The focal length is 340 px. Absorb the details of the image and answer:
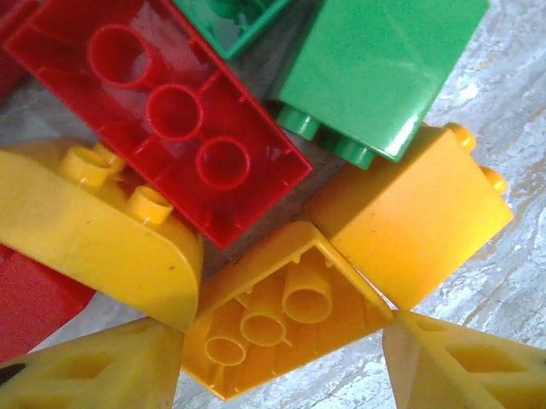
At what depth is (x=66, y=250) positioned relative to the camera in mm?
72

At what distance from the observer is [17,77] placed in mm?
84

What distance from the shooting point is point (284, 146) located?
8.2cm

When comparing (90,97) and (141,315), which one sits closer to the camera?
(90,97)

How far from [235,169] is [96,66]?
3.8cm

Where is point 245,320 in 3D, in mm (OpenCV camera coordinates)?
(-8, 30, 86)

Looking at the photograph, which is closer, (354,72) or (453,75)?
(354,72)

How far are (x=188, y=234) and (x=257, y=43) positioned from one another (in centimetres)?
5.7

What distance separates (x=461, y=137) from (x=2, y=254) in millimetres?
107

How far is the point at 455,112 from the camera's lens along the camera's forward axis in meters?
0.11

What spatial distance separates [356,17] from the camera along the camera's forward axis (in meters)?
0.07

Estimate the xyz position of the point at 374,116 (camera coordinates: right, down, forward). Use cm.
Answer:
(2.1, -1.9, 7.3)

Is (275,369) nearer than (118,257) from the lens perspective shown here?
No

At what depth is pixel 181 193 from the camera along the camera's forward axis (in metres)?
0.08

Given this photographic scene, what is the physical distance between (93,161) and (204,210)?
0.092 ft

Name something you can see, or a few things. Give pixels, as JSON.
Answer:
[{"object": "upturned yellow brick", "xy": [273, 319]}]

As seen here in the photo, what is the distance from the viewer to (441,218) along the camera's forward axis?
0.08 metres

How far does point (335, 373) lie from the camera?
0.13 m
